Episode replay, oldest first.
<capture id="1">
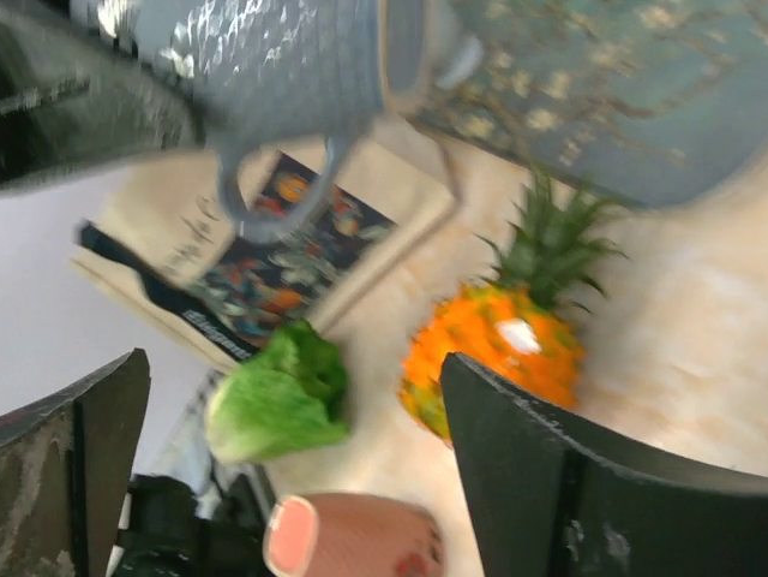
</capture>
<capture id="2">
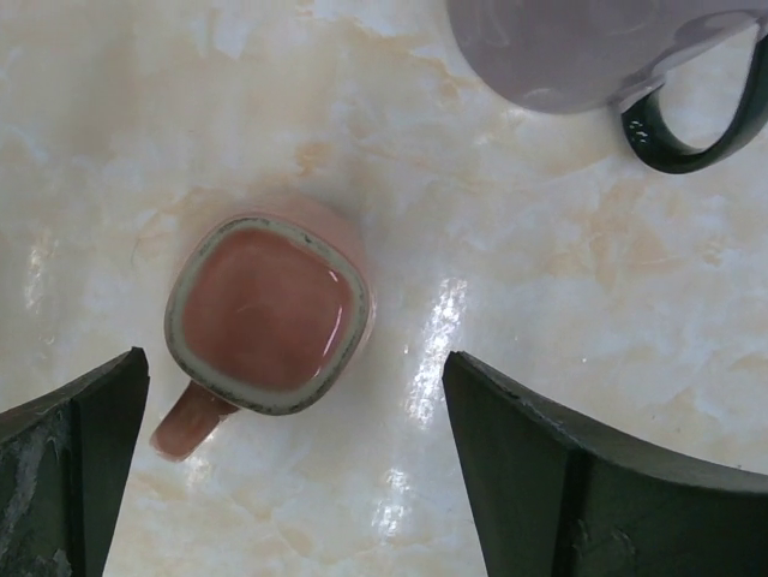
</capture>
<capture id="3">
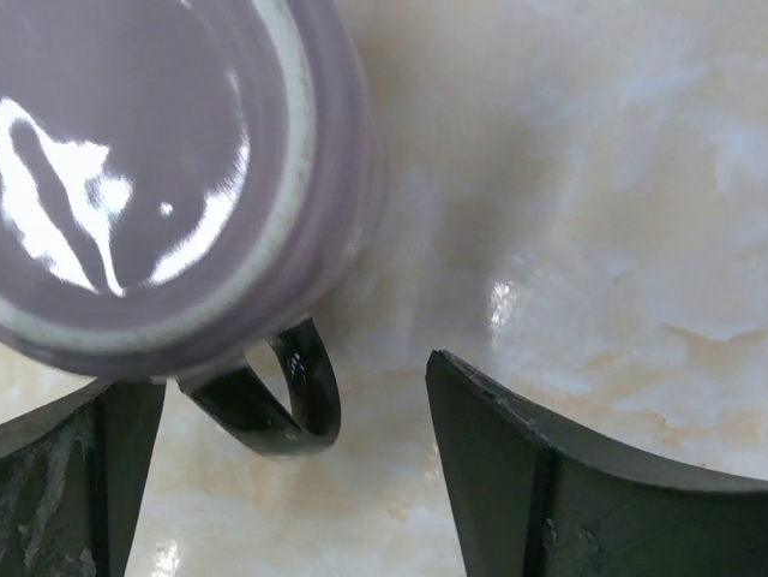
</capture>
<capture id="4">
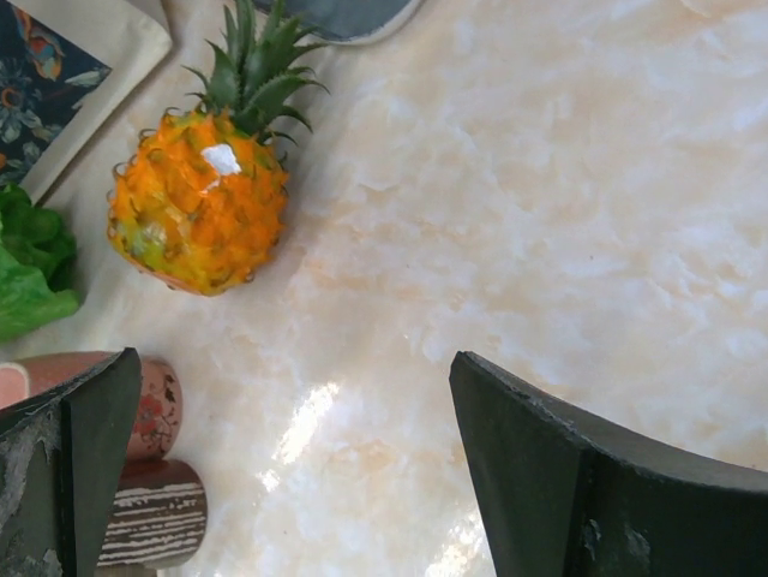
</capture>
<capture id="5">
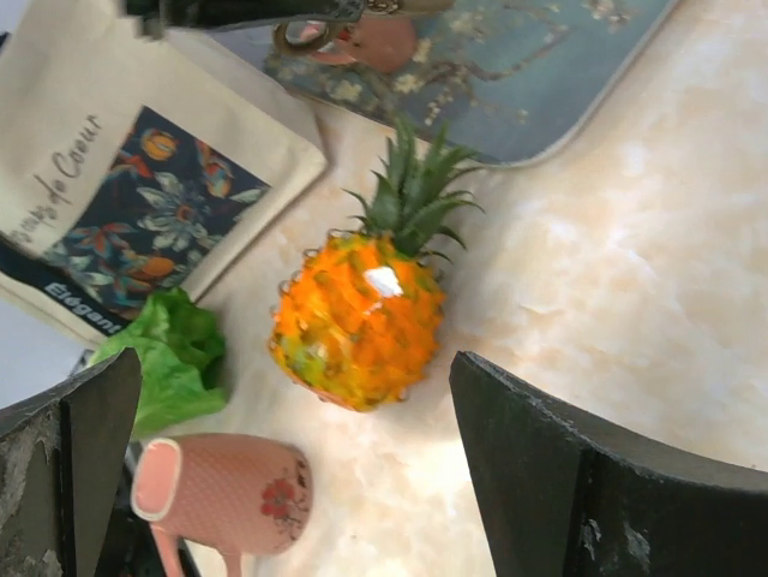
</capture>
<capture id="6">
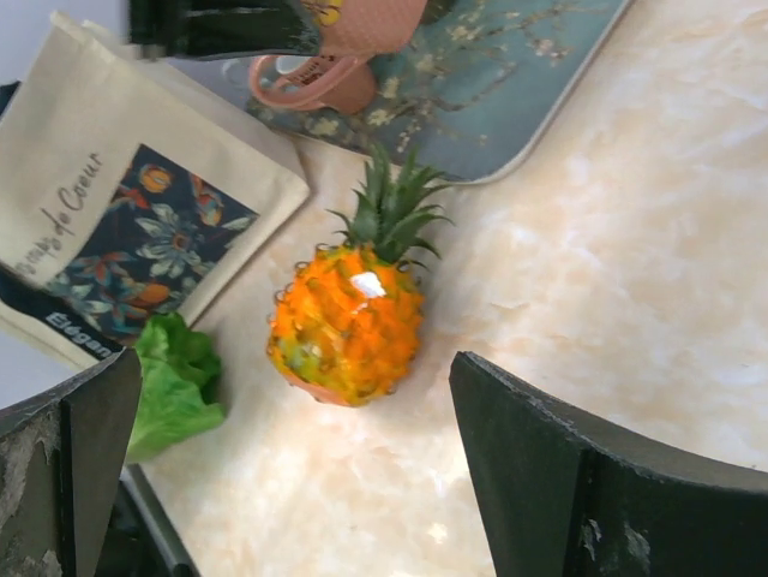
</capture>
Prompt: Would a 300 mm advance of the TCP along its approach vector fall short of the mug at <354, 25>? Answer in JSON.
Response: {"value": false}

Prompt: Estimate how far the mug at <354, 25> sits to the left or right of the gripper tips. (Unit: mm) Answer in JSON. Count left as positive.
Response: {"left_mm": -29}

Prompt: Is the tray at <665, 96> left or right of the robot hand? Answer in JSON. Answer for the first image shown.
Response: {"value": "right"}

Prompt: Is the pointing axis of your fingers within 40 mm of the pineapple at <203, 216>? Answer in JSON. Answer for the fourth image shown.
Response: {"value": false}

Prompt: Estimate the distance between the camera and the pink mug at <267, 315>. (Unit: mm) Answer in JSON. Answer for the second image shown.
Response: {"value_mm": 151}

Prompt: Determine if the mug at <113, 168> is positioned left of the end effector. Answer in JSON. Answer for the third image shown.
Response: {"value": true}

